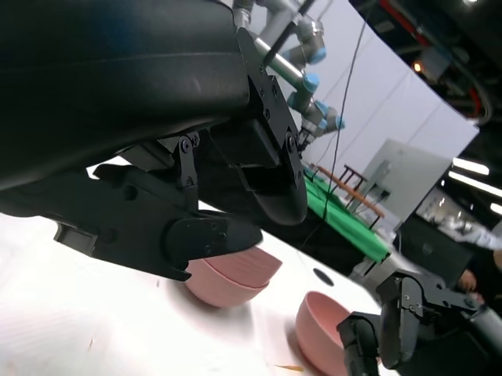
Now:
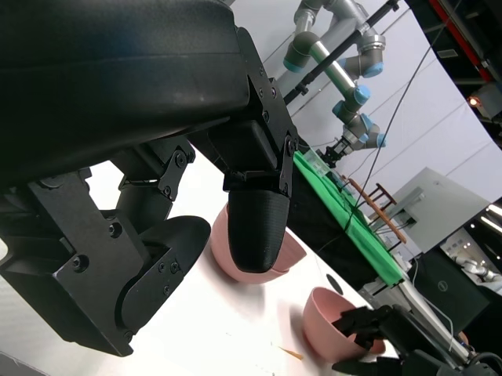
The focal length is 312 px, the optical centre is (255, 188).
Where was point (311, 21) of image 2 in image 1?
[247, 20]
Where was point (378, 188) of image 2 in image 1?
[347, 169]
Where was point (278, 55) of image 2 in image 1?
hidden
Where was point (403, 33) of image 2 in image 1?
[337, 14]
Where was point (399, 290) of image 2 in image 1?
[389, 263]
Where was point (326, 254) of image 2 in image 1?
[311, 247]
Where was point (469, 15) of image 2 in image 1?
out of view
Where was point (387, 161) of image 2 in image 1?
[350, 142]
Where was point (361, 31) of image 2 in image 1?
[296, 22]
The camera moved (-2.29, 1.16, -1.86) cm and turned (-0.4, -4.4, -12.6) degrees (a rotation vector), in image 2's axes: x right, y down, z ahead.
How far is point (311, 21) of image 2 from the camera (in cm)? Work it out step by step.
Same point in image 1: (247, 20)
Lens distortion: small
Corrected for the turn = (247, 20) rotated by (0.4, 4.4, 12.6) degrees = (308, 21)
Disparity in x = 308 − 311 = -3 px, too small to triangulate
Depth ≈ 173.7 cm
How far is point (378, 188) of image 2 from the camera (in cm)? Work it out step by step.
Same point in image 1: (347, 169)
Lens distortion: small
Corrected for the turn = (347, 169) rotated by (0.4, 4.4, 12.6) degrees = (376, 190)
Disparity in x = 376 − 378 = -2 px, too small to triangulate
Depth ≈ 141.3 cm
